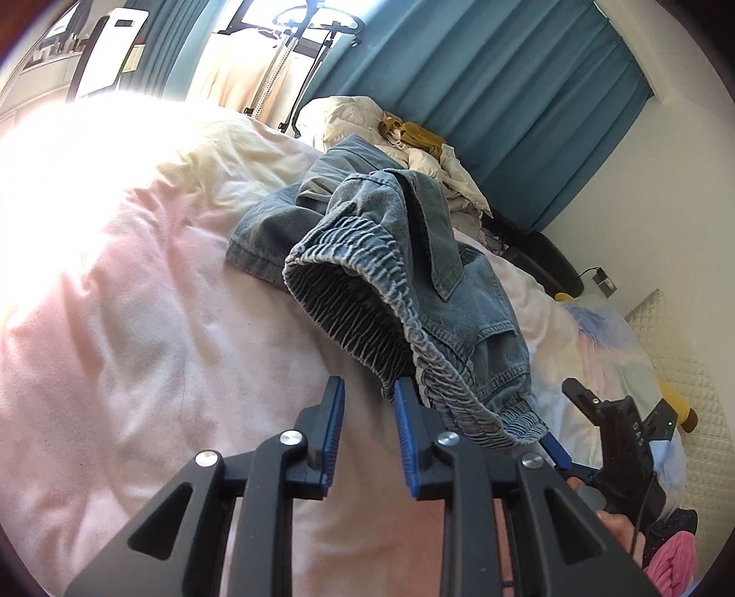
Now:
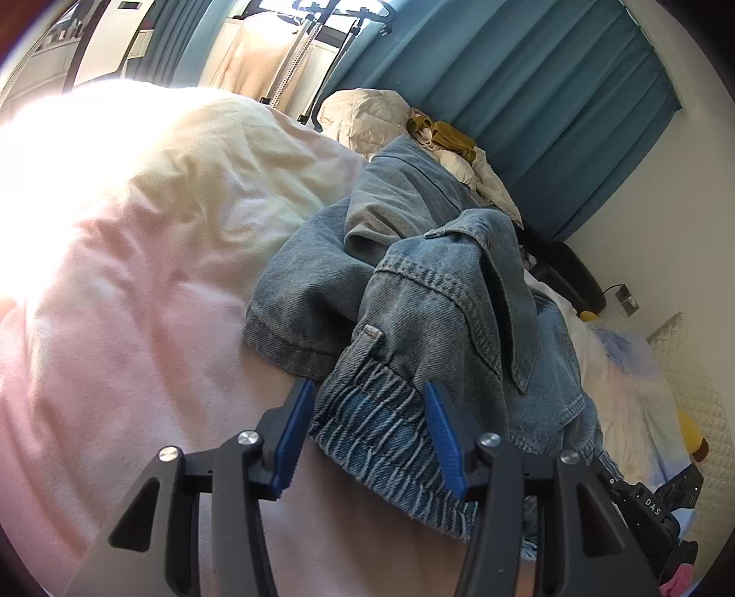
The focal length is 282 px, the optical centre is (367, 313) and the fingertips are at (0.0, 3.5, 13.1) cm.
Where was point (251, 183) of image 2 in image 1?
[235, 171]
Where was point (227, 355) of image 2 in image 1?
[215, 264]
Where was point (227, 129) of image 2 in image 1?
[217, 134]
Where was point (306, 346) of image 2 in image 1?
[264, 257]
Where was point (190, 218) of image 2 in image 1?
[194, 190]
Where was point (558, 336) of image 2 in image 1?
[484, 278]
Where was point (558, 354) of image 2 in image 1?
[483, 289]
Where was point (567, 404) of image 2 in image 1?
[490, 323]
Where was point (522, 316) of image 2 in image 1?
[441, 246]
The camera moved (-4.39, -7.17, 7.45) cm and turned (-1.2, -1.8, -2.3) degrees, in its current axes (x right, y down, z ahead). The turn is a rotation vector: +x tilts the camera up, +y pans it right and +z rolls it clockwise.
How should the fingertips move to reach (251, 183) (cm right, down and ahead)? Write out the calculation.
Same point in image 1: (235, 171)
Lens distortion: too large to triangulate
Depth ≈ 20.4 cm
Right of the camera ≈ -9.7 cm
Down from the camera ≈ -10.9 cm
Offset = (right, down, depth) - fingertips = (-9.7, -10.9, 20.4) - (0.0, 3.5, 13.1) = (-9.7, -14.4, 7.3) cm
Is that point where the fingertips would close? no
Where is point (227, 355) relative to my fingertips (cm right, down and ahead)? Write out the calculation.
Same point in image 1: (215, 264)
Lens distortion: too large to triangulate
Depth ≈ 13.4 cm
Right of the camera ≈ -7.4 cm
Down from the camera ≈ 2.2 cm
Offset = (right, down, depth) - fingertips = (-7.4, 2.2, 13.4) - (0.0, 3.5, 13.1) = (-7.4, -1.3, 0.3) cm
Is that point where the fingertips would close? no
